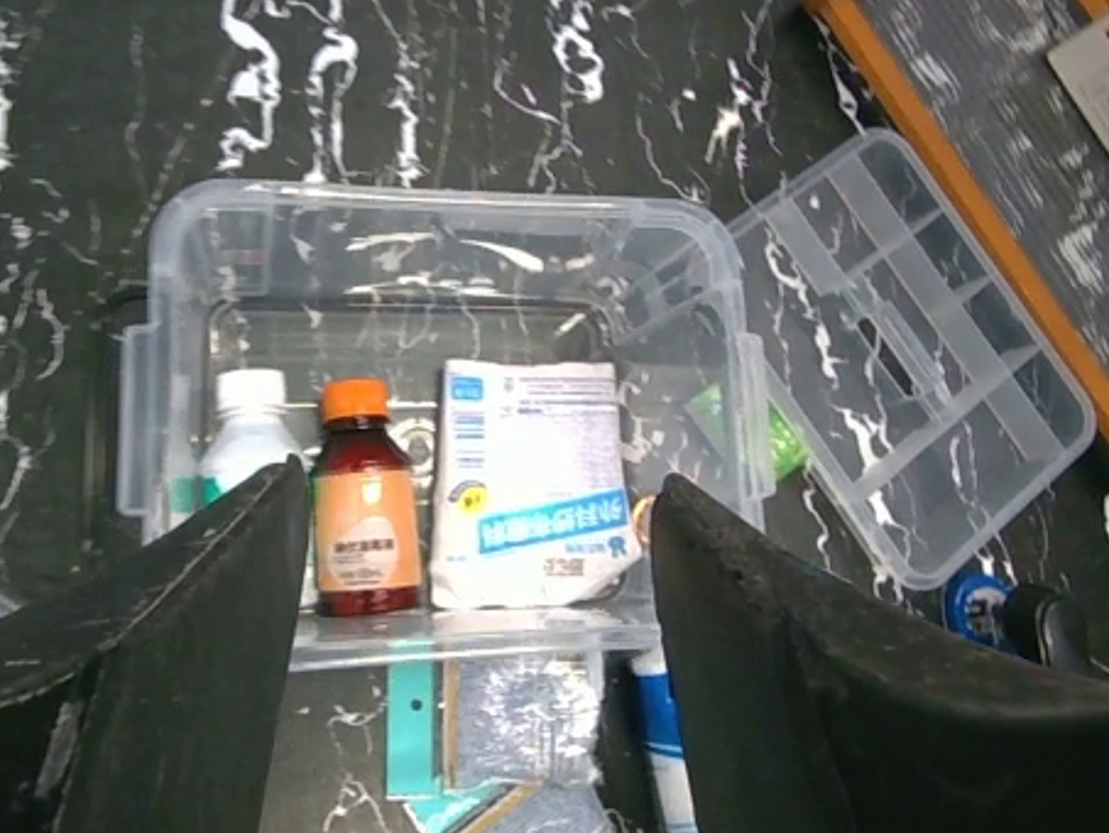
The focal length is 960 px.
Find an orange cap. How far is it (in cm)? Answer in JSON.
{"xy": [348, 400], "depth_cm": 40.9}
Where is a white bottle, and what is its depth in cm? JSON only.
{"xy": [255, 439], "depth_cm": 39.4}
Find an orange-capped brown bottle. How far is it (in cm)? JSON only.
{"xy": [365, 501], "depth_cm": 39.5}
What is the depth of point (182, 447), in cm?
33.0
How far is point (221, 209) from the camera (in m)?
0.33
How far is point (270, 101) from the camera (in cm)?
46.7
